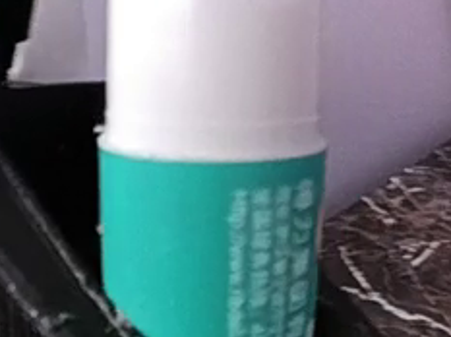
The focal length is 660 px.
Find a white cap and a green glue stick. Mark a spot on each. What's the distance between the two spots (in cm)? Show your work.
White cap: at (213, 43), depth ≈ 5.8 cm
Green glue stick: at (210, 140), depth ≈ 6.0 cm
Difference across the image ≈ 0.9 cm
Depth difference = 6.0 − 5.8 = 0.2 cm
Total distance = √(difference across the image² + depth difference²) = √(0.9² + 0.2²) = 0.9 cm
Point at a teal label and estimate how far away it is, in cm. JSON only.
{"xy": [210, 243], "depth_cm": 6.1}
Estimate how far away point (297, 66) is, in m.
0.061
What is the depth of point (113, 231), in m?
0.067
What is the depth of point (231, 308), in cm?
6.2
